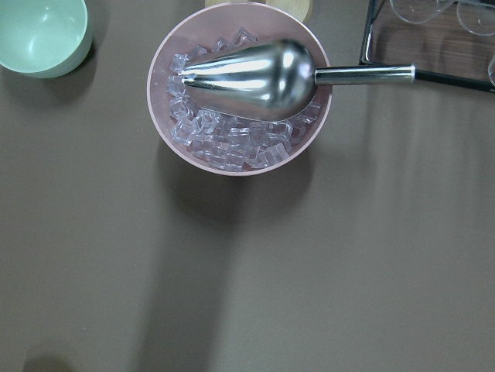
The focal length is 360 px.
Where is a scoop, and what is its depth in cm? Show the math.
Position in the image: (267, 80)
Opposite edges: (291, 40), (305, 105)
Size in the image = √((305 − 291)² + (105 − 40)²) = 66 px
Actual size ≈ 6.9 cm
Distance from the camera = focal length × actual size ÷ size in the image = 360 × 6.9 ÷ 66 = 37.6 cm
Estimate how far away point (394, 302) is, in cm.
42.4
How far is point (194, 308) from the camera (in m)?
0.431
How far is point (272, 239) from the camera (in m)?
0.442
